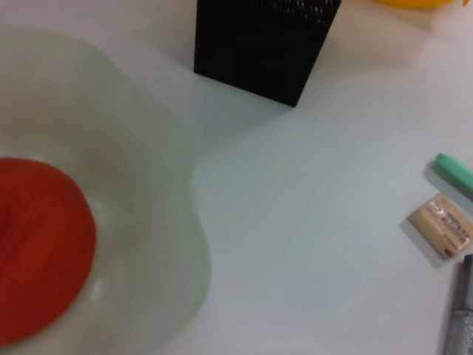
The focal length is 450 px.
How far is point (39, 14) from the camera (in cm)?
30.5
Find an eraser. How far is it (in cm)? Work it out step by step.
Pixel: (443, 225)
Edges: (427, 241), (461, 211)
Apparent size = √((461 - 427)² + (241 - 211)²) = 45 px
Real size ≈ 2.6 cm
Distance from the camera = focal length · real size / apparent size = 450 · 2.6 / 45 = 26.0 cm
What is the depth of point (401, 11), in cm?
34.7
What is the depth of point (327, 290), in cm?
24.8
